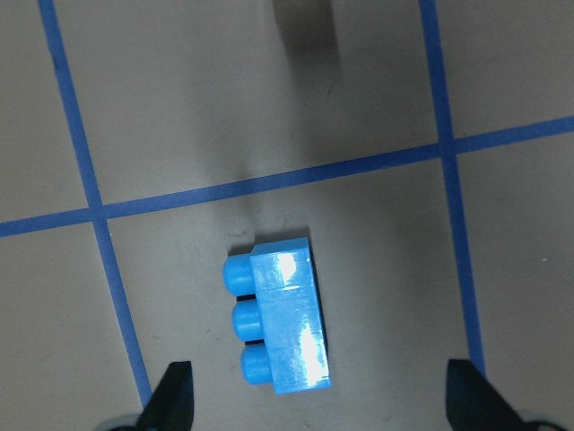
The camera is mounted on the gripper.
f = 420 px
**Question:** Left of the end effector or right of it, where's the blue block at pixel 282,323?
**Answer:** left

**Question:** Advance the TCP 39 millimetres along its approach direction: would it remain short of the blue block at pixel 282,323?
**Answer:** yes

